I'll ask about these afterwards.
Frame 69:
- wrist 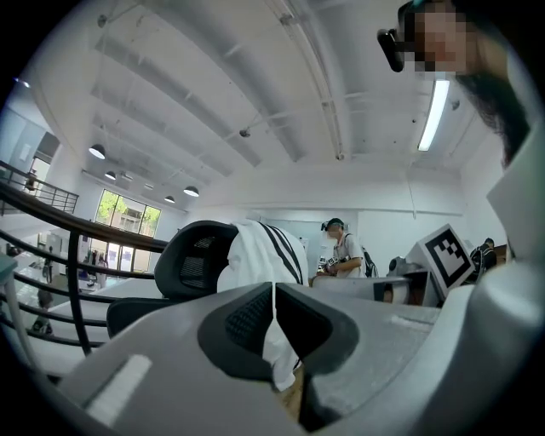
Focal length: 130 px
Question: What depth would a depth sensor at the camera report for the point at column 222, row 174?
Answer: 4.41 m

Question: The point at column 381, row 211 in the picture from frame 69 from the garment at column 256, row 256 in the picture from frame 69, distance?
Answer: 2.95 m

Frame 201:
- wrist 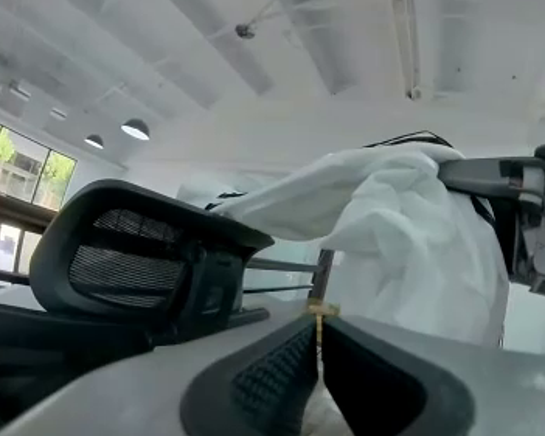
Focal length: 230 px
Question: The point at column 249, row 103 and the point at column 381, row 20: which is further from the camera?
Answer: The point at column 249, row 103

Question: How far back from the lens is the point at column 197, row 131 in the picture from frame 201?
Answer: 4.68 m

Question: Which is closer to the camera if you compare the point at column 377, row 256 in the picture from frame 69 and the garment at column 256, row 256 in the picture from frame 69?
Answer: The garment at column 256, row 256 in the picture from frame 69

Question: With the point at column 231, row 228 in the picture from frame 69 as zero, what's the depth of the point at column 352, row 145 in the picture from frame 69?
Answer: 2.14 m

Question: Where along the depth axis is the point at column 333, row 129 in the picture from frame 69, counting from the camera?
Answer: 2.05 m

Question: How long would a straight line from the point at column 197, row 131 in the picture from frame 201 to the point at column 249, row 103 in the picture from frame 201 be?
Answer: 1.29 m

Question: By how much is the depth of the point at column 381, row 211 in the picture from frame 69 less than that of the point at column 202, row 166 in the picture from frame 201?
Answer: 2.32 m

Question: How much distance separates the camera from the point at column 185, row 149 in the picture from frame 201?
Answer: 4.78 m

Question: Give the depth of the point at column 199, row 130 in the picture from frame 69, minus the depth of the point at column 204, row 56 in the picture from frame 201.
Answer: -0.51 m

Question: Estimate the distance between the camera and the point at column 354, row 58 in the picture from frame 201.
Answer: 2.49 m

